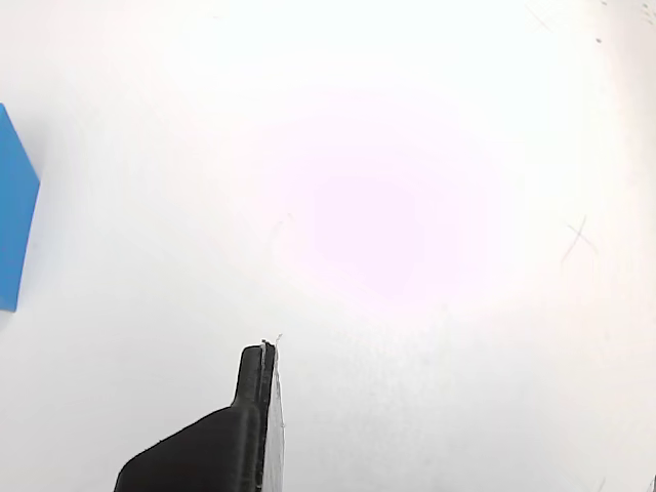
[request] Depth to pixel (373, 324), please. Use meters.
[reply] From the viewpoint of this photo, pixel (373, 324) is 0.266 m away.
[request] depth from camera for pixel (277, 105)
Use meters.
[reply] In this image, the depth of pixel (277, 105) is roughly 0.297 m.
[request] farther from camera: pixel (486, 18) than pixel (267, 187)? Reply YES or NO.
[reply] YES.
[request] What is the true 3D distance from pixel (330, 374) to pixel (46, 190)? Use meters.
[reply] The segment joining pixel (330, 374) and pixel (46, 190) has a length of 0.138 m.
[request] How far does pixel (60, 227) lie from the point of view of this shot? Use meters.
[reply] Pixel (60, 227) appears at a camera distance of 0.261 m.
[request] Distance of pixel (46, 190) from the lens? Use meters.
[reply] The z-distance from the camera to pixel (46, 190) is 0.267 m.
